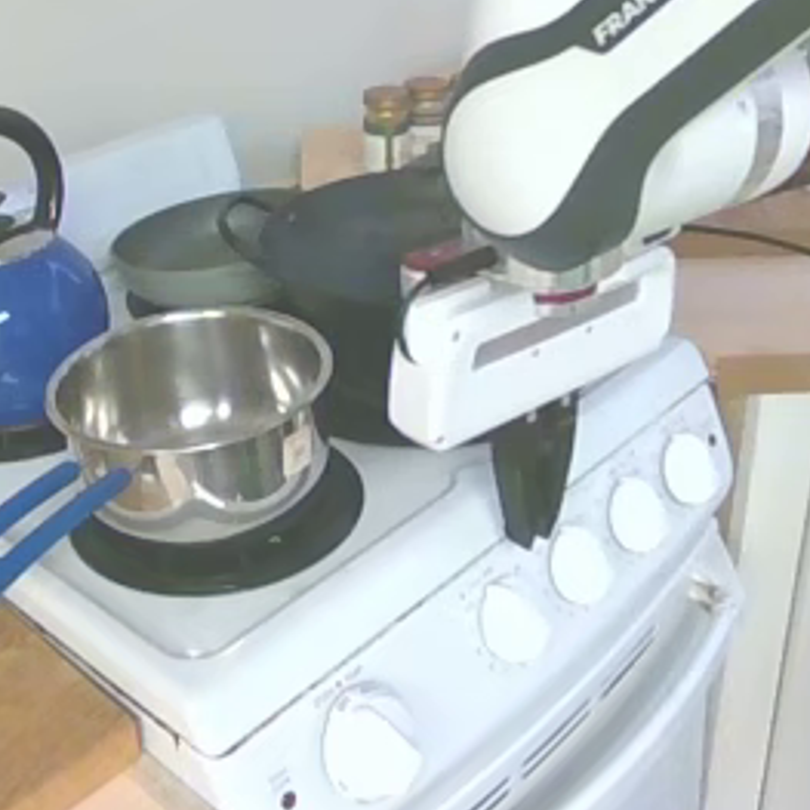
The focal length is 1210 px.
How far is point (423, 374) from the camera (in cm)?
61.2
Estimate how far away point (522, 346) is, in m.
0.645
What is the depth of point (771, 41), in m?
0.410
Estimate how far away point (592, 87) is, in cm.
45.8
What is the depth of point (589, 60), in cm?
45.8
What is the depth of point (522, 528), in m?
0.706
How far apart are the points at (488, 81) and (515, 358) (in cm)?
19.9
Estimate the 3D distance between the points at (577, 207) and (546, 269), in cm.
4.5
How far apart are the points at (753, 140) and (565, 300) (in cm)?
15.2
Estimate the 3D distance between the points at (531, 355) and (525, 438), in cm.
5.5
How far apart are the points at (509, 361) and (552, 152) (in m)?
0.195
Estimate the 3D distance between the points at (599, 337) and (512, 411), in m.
0.073
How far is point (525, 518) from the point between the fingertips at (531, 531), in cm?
2.0
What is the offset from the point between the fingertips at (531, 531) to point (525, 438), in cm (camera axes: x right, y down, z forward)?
-1.4, -6.2, -4.3
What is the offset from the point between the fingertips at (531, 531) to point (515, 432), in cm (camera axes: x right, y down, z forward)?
-1.9, -6.6, -4.2
